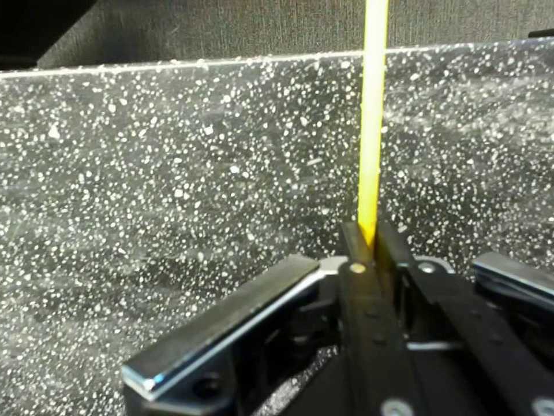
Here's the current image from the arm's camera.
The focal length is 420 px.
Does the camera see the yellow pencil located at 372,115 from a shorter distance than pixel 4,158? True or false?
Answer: True.
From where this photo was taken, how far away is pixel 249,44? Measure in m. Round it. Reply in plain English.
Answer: Pixel 249,44 has a depth from the camera of 1.05 metres.
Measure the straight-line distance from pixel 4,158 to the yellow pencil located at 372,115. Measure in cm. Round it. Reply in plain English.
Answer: From pixel 4,158 to the yellow pencil located at 372,115 it is 18 centimetres.
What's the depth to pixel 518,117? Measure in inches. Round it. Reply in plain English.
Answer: Looking through the camera, pixel 518,117 is about 8 inches away.
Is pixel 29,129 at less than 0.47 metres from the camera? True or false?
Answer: True.
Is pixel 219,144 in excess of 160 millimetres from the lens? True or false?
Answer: True.
